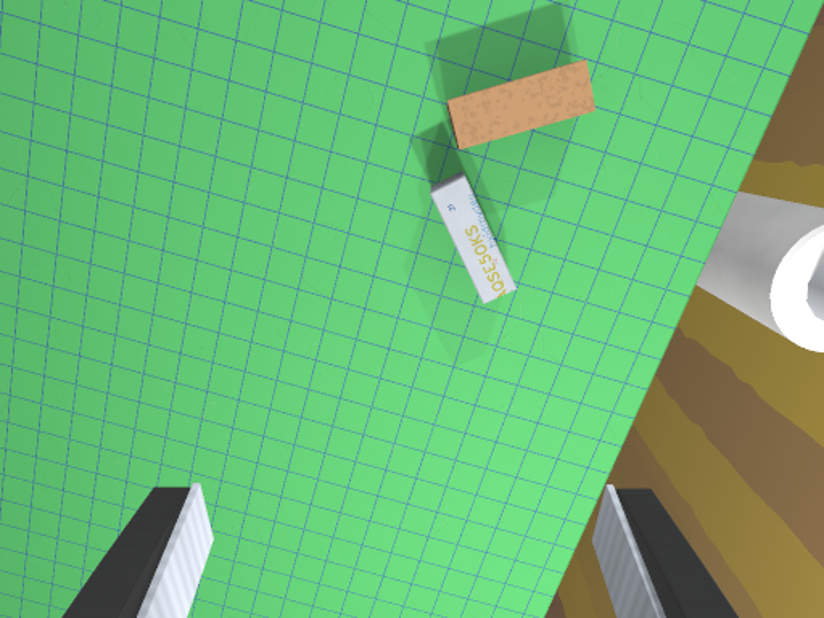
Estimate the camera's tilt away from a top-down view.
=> 17°
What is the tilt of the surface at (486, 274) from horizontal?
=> 0°
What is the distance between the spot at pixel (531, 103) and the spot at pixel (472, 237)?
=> 0.080 m
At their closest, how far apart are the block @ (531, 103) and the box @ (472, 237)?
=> 0.015 m
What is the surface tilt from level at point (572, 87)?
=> 0°
